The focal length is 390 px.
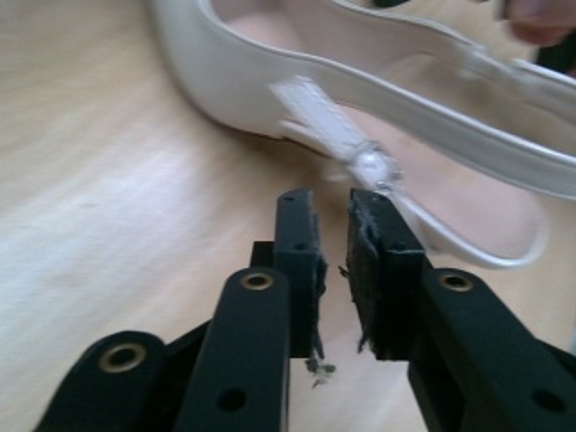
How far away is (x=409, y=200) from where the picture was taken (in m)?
0.11

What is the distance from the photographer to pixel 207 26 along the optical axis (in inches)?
5.74

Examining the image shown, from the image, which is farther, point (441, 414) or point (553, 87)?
point (553, 87)

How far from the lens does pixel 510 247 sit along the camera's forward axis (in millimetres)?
111

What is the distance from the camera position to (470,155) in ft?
0.27

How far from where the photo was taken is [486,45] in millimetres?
322

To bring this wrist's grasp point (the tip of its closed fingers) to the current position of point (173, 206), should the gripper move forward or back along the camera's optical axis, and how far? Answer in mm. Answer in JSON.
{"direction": "forward", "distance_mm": 47}

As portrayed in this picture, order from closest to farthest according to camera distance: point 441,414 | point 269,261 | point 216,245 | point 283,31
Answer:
point 441,414, point 269,261, point 216,245, point 283,31

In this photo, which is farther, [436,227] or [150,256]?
[150,256]

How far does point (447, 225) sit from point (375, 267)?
4.3 centimetres

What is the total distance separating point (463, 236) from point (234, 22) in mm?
163

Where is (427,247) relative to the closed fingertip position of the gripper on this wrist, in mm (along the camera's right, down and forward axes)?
(32, 8, 8)

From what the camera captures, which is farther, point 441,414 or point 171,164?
point 171,164

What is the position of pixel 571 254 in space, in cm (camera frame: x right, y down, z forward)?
(19.2, 2.6, 26.0)

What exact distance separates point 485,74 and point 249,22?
0.466 feet

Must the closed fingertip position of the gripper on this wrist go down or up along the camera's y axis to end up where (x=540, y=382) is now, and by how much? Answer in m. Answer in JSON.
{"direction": "down", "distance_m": 0.020}

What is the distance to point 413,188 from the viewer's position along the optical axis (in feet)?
0.39

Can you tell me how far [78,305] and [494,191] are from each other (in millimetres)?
142

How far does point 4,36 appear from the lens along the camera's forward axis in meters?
0.15

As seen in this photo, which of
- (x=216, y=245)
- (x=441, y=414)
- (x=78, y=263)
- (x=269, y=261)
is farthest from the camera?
(x=216, y=245)

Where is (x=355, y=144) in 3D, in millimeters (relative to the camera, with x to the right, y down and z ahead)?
(16, -17, 92)

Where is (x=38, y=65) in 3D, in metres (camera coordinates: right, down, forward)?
(-0.100, -0.060, 0.157)

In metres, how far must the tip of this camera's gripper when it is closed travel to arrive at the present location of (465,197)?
0.05

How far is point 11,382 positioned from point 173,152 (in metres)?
0.10

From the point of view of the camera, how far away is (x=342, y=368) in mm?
162

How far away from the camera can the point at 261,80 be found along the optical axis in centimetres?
12.8
